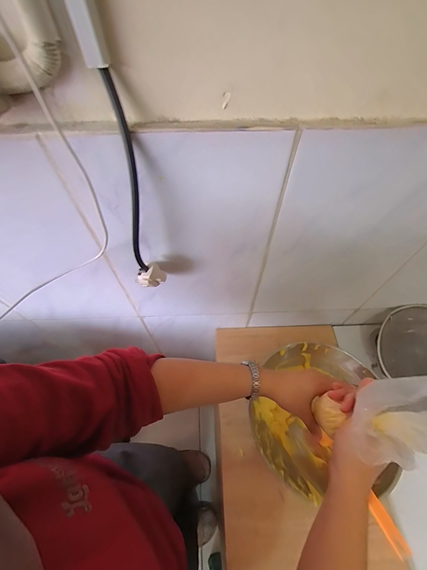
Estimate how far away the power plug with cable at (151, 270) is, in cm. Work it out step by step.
Edges: (99, 69), (154, 287)
True span: about 26.8 cm
Apparent span = sqrt((154 - 99)^2 + (287 - 69)^2) = 225 px
Focal length: about 250 px
Distance = focal length * true span / apparent span = 250 * 26.8 / 225 = 29.8 cm
